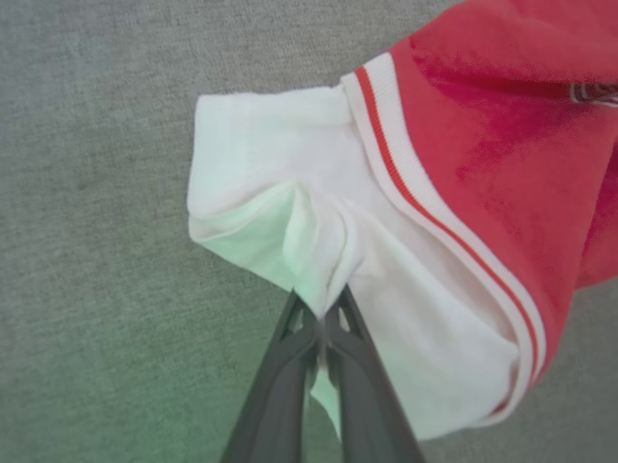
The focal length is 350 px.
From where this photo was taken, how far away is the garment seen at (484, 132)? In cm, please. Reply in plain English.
Seen from the camera, the garment seen at (484, 132) lies at a depth of 14.2 cm.

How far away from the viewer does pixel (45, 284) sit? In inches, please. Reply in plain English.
The camera is separated from pixel (45, 284) by 4.8 in.

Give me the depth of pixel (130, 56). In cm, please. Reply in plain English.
The distance between the lens and pixel (130, 56) is 13.4 cm.

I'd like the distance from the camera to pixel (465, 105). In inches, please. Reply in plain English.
Seen from the camera, pixel (465, 105) lies at a depth of 5.6 in.

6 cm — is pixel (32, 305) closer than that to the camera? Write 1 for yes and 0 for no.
0

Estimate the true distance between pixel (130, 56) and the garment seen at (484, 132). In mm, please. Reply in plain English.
The straight-line distance between pixel (130, 56) and the garment seen at (484, 132) is 143 mm.

